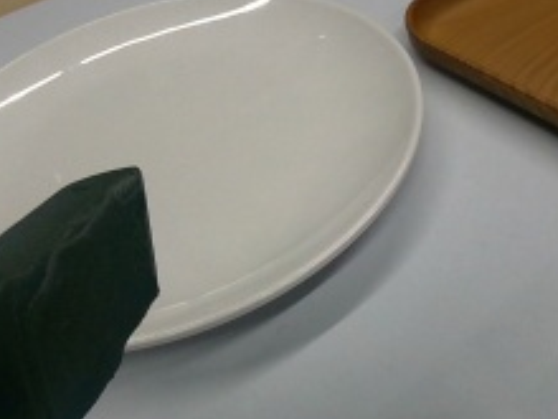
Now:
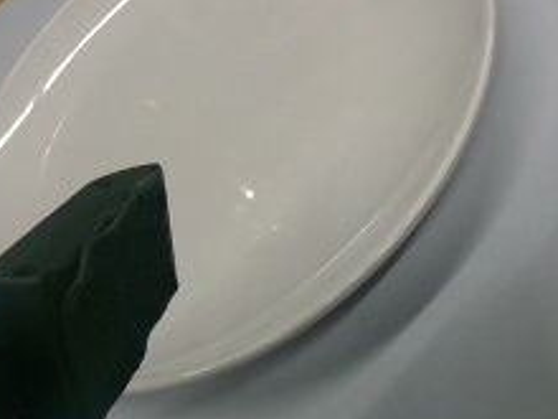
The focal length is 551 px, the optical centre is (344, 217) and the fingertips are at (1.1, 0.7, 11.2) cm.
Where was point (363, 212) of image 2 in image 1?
[293, 242]
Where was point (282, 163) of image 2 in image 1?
[230, 197]
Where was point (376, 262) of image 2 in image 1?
[306, 273]
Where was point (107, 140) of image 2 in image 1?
[69, 154]
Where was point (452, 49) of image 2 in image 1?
[387, 138]
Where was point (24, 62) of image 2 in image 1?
[0, 74]
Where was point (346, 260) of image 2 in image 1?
[276, 269]
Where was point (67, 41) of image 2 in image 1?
[46, 66]
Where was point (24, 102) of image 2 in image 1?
out of view
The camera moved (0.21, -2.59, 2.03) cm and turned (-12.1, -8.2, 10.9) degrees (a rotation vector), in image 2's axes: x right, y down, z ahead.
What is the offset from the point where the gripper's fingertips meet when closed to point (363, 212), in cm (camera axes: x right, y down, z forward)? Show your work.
Match in image 1: (293, 242)
Lens distortion: small
Without the rotation = (293, 242) rotated by (12.1, 8.2, -10.9) degrees = (366, 127)
Shift in y = 127 - 212 = -85 px
Pixels from centre = 127 - 217 = -90 px
Depth = (focal length · move down - pixels from centre · move ahead) / shift = (551 · (-2.59) - (-90) · 2.03) / (-85) = (-1427.09 - (-182.7)) / (-85) = -1244.39 / (-85) = 14.6 cm
Right of the camera = (x - centre x) · depth / focal length = (363 - 344) · 14.6 / 551 = 0.5 cm
Down from the camera = (y - centre y) · depth / focal length = (212 - 217) · 14.6 / 551 = -0.1 cm
From the fingertips = (right, down, depth) - fingertips = (0.5, -0.1, 14.6) - (1.1, 0.7, 11.2) = (-0.6, -0.8, 3.4) cm
Is that point where the fingertips would close? no
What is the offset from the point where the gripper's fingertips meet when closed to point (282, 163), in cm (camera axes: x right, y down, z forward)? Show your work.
Match in image 1: (230, 197)
Lens distortion: small
Without the rotation = (230, 197) rotated by (12.1, 8.2, -10.9) degrees = (295, 95)
Shift in y = 95 - 163 = -68 px
Pixels from centre = 95 - 217 = -122 px
Depth = (focal length · move down - pixels from centre · move ahead) / shift = (551 · (-2.59) - (-122) · 2.03) / (-68) = (-1427.09 - (-247.66)) / (-68) = -1179.43 / (-68) = 17.3 cm
Right of the camera = (x - centre x) · depth / focal length = (282 - 344) · 17.3 / 551 = -1.9 cm
Down from the camera = (y - centre y) · depth / focal length = (163 - 217) · 17.3 / 551 = -1.7 cm
From the fingertips = (right, down, depth) - fingertips = (-1.9, -1.7, 17.3) - (1.1, 0.7, 11.2) = (-3.0, -2.4, 6.1) cm
Is that point where the fingertips would close? no
